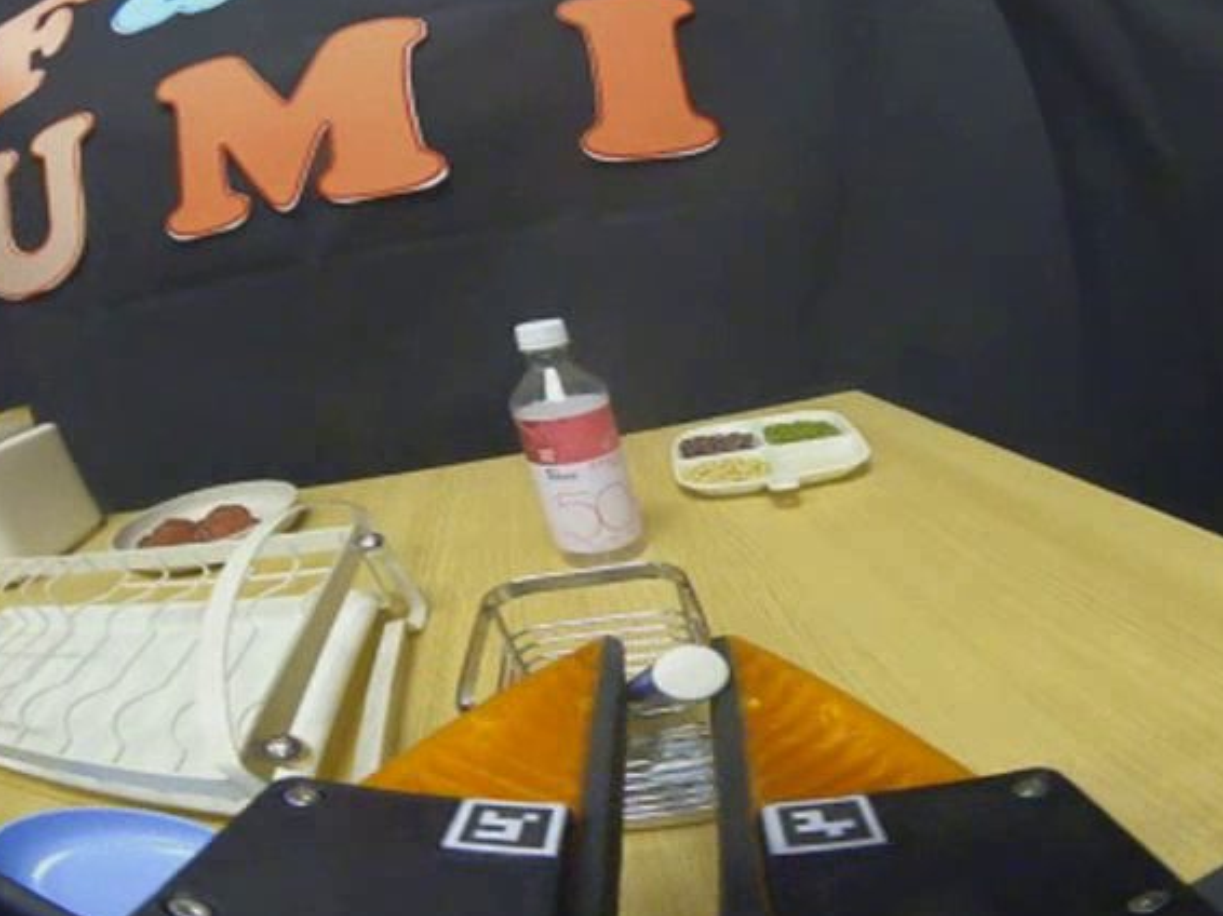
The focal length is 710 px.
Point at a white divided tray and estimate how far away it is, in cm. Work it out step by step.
Location: (774, 465)
Edges: (672, 467), (864, 439)
Size in pixels = √((864 - 672)² + (467 - 439)²) = 194 px
Actual size ≈ 16.4 cm
Distance from the camera = focal length × actual size / size in pixels = 710 × 16.4 / 194 = 60.0 cm
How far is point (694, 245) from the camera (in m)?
0.768
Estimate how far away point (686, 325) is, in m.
0.786
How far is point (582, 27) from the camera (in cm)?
69.4
